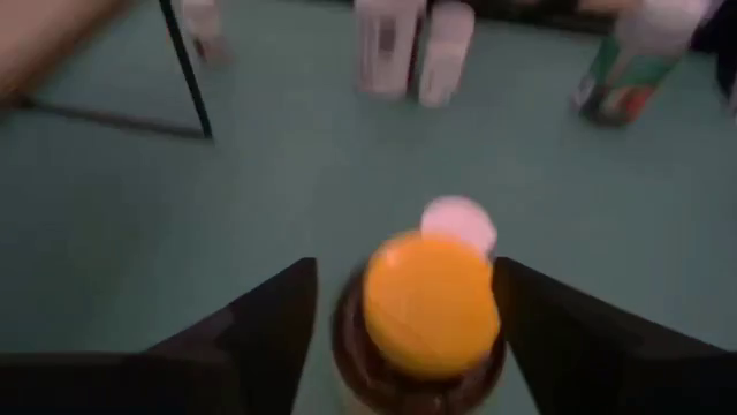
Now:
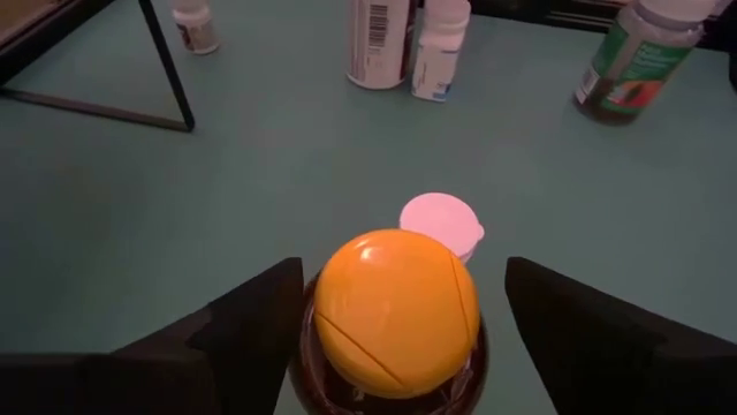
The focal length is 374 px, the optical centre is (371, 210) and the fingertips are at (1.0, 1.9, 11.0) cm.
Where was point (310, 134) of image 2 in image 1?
[325, 141]
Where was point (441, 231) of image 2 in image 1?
[459, 233]
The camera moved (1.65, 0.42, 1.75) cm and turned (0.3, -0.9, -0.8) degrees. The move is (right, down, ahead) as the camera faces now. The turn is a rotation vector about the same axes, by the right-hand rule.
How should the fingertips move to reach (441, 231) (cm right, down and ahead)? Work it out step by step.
Same point in image 1: (459, 233)
Lens distortion: small
Corrected for the turn = (459, 233) rotated by (-0.3, 0.9, 0.8) degrees = (465, 236)
Disparity in x = 465 − 441 = 24 px
Pixels from centre = 465 − 371 = 94 px
Depth = (focal length × move right − pixels from centre × move ahead) / disparity = (374 × 1.65 − 94 × 1.75) / 24 = (617.1 − 164.5) / 24 = 452.6 / 24 = 18.9 cm
Right of the camera = (x − centre x) × depth / focal length = (441 − 371) × 18.9 / 374 = 3.5 cm
Down from the camera = (y − centre y) × depth / focal length = (231 − 210) × 18.9 / 374 = 1.1 cm
From the fingertips = (right, down, depth) − fingertips = (3.5, 1.1, 18.9) − (1.0, 1.9, 11.0) = (2.5, -0.8, 7.9) cm
Between the fingers? no
